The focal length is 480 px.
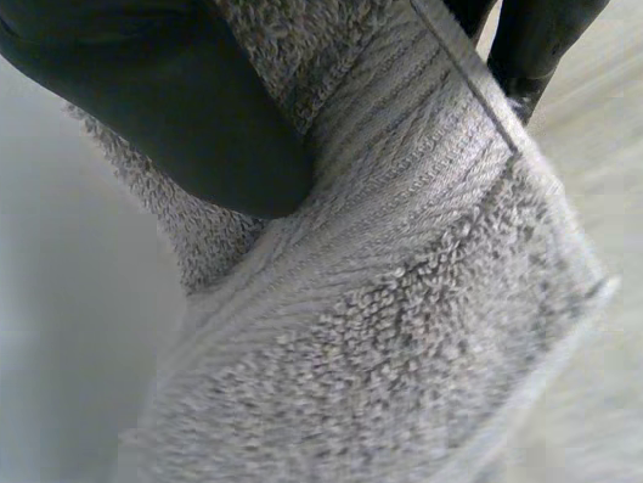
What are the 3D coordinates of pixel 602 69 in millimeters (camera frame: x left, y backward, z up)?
(-315, -537, 193)

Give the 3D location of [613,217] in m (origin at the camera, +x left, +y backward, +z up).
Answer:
(-0.310, -0.514, 0.026)

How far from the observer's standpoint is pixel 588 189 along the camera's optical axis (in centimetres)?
52.6

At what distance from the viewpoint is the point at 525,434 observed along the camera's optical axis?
51.6 centimetres

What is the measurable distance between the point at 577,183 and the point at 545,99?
106 mm

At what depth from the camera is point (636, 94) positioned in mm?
521

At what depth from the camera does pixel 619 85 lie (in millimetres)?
529

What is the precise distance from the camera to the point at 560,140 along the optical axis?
1.783 feet

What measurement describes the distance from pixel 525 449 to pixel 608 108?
380 millimetres

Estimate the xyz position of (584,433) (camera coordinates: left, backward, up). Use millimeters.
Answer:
(-267, -496, -196)

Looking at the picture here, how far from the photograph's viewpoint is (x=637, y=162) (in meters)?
0.51

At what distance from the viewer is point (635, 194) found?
510 millimetres

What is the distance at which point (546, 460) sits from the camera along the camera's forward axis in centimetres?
50.5

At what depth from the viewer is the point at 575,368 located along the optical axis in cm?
50.7

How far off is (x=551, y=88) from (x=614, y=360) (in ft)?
1.01

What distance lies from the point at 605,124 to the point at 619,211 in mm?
97

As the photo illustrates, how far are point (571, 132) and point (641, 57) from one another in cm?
10.5
